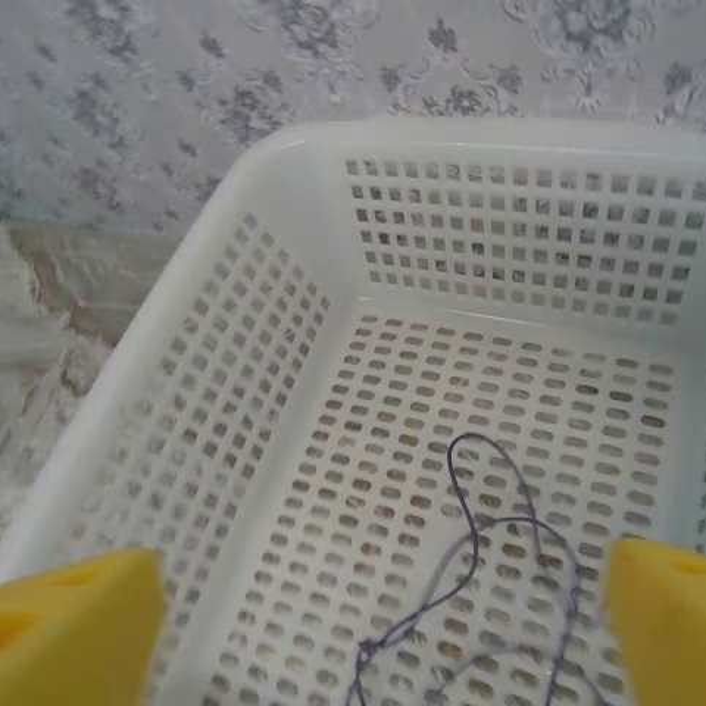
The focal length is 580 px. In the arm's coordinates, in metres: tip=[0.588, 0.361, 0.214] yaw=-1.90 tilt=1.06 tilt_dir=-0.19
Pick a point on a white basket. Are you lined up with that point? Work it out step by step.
White basket: pixel (171, 369)
Spot straight below the gripper: (490, 673)
Error right in the picture ≈ -0.114 m
Error up in the picture ≈ 0.112 m
Picture right, in the arm's axes = (cos(yaw), sin(yaw)) = (cos(-1.90), sin(-1.90)) = (-0.323, -0.946)
Picture up, in the arm's axes = (-sin(yaw), cos(yaw)) = (0.946, -0.323)
Move = error right × picture right + error up × picture up = -0.114 × (-0.323, -0.946) + 0.112 × (0.946, -0.323) = (0.143, 0.072) m
Goal = tip + move = (0.588, 0.361) + (0.143, 0.072) = (0.731, 0.433) m
Length of the move = √(0.143² + 0.072²) = 0.160 m
Lined up (within 0.02 m)? 0.160 ≥ 0.02, so no
